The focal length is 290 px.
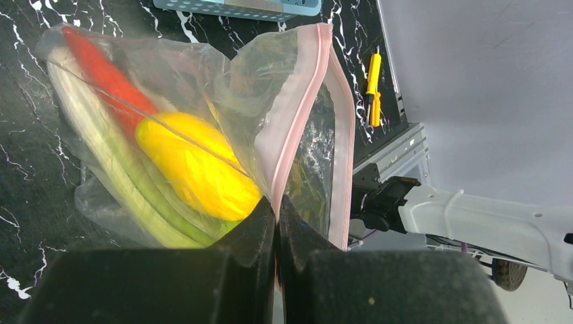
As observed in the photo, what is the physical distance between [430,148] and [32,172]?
75.4 centimetres

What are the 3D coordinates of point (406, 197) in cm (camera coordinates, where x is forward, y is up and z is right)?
(44.8, -5.0, 19.3)

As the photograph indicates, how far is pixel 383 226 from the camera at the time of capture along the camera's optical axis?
469mm

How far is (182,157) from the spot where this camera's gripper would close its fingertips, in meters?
0.118

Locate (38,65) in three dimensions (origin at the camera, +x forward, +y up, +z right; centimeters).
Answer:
(29.9, 10.4, -25.2)

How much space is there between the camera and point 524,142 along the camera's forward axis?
54.7 cm

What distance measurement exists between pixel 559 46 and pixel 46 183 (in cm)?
72.7

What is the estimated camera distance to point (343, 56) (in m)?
0.543

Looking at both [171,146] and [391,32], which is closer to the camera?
[171,146]

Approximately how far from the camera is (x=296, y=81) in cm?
13.5

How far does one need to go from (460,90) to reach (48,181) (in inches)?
27.57

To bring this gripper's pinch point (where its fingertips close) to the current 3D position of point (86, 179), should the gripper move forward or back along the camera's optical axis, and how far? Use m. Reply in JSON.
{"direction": "forward", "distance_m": 0.183}

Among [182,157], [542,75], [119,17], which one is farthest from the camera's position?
[542,75]

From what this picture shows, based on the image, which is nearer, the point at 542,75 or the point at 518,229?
the point at 518,229

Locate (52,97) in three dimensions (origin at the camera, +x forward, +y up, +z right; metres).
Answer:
(0.308, 0.072, -0.245)

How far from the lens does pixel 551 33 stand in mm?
449

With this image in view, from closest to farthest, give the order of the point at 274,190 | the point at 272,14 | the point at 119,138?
the point at 274,190
the point at 119,138
the point at 272,14

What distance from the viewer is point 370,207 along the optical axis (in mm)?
486

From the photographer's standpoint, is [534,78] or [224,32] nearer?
[224,32]

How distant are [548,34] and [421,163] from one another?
34.6 centimetres

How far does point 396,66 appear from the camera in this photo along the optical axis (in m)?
0.665

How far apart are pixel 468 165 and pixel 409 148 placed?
13.1 cm

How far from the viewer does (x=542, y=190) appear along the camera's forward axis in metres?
0.561

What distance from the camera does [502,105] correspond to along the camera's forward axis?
0.546 metres

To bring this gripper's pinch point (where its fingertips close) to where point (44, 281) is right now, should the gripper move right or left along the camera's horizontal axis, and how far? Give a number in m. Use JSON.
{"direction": "left", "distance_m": 0.024}

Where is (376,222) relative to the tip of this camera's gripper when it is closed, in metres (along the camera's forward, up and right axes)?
(0.331, -0.077, 0.158)
